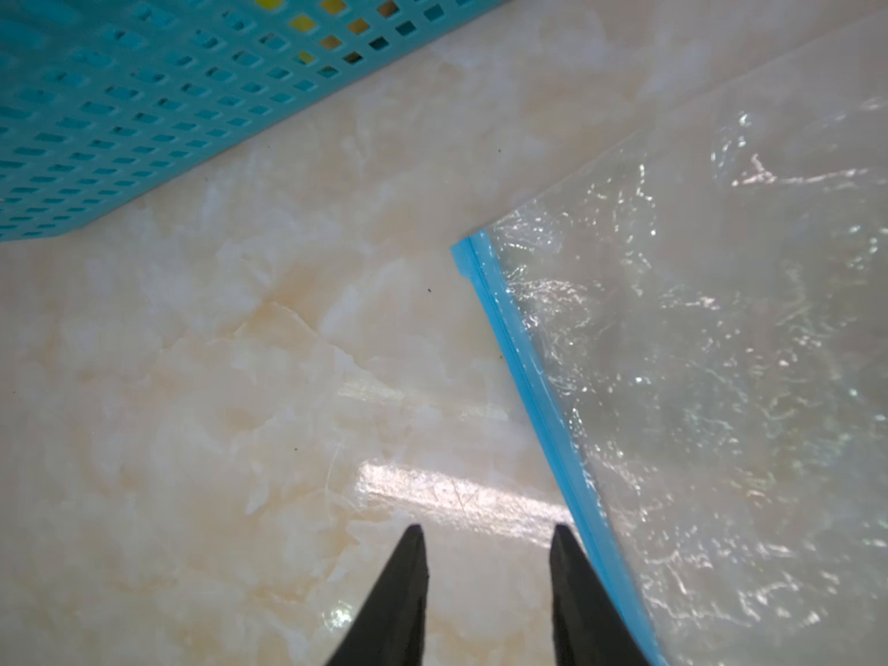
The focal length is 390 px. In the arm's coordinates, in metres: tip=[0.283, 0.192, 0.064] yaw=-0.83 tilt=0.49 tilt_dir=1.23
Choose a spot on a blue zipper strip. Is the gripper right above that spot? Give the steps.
Blue zipper strip: at (474, 253)
Going straight down, the gripper lands at: (530, 471)
Offset right in the picture ≈ -0.021 m
Offset up in the picture ≈ 0.076 m
Picture right, in the arm's axes = (cos(yaw), sin(yaw)) = (cos(-0.83), sin(-0.83)) = (0.675, -0.738)
Picture up, in the arm's axes = (-sin(yaw), cos(yaw)) = (0.738, 0.675)
Move = offset right × picture right + offset up × picture up = -0.021 × (0.675, -0.738) + 0.076 × (0.738, 0.675) = (0.042, 0.067) m
Target = tip + move = (0.283, 0.192) + (0.042, 0.067) = (0.325, 0.259) m
Distance to move = √(0.042² + 0.067²) = 0.079 m
Lined up (within 0.02 m)? 0.079 ≥ 0.02, so no
